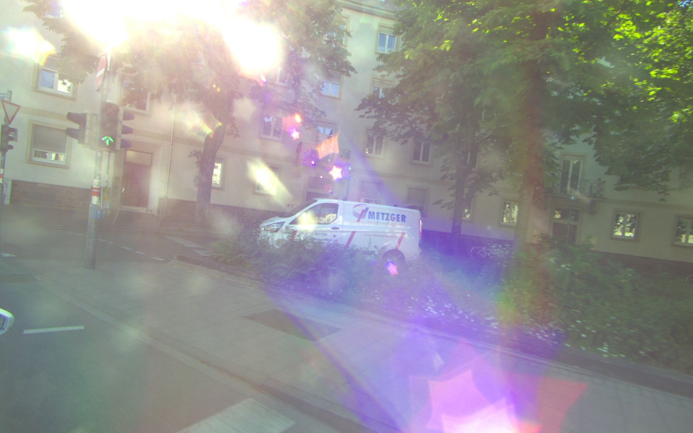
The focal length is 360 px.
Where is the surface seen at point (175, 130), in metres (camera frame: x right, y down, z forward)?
(-8.85, -4.72, 18.23)

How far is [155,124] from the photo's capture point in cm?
1780

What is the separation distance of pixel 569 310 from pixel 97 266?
8.32 metres

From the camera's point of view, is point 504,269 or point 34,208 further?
point 34,208

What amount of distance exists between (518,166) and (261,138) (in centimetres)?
1551

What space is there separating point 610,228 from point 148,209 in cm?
2605

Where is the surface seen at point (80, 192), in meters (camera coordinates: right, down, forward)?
(-12.37, -1.49, 16.48)

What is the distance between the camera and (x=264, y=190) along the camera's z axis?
803 inches

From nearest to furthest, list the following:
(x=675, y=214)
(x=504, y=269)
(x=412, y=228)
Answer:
(x=504, y=269) → (x=412, y=228) → (x=675, y=214)

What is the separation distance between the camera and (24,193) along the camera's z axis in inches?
607

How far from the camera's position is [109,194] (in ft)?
49.9

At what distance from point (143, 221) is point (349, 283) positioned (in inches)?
523

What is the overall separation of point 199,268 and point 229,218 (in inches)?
501

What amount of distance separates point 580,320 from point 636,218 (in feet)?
71.3

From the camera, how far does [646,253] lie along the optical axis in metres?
20.6

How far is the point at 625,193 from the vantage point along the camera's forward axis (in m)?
20.9

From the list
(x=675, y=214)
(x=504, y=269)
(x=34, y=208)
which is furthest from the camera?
(x=675, y=214)

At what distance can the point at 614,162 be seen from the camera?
6.92 m

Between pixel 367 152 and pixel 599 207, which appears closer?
pixel 599 207

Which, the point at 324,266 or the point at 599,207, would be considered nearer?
the point at 324,266

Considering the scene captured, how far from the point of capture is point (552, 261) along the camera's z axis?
16.4 feet

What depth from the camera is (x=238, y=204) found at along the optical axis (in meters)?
19.8

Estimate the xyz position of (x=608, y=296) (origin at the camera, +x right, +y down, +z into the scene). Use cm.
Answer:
(371, 97, 507)
